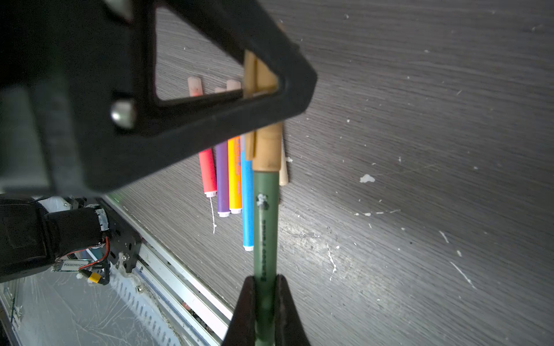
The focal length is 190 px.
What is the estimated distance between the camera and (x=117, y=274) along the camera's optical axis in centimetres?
32.2

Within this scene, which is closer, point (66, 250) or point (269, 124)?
point (269, 124)

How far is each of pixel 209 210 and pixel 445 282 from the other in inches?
8.93

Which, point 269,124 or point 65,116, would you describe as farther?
point 269,124

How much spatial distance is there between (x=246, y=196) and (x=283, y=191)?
39 mm

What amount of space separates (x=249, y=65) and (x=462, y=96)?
15.9cm

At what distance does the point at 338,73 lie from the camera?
17.0cm

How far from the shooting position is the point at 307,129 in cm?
18.4

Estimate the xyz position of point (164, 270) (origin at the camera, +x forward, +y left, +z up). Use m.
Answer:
(0.278, 0.144, -0.128)

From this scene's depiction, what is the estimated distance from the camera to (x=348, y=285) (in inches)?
6.83

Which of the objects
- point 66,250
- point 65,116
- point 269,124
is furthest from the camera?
point 66,250

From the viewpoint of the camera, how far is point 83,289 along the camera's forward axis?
0.38 metres

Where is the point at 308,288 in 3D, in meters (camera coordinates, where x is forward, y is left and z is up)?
(0.190, -0.042, -0.105)

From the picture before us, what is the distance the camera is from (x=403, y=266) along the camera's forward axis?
0.15 meters

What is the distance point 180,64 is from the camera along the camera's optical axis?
252 mm

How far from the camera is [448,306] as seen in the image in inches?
5.66

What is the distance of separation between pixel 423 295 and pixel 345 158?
11.6 centimetres
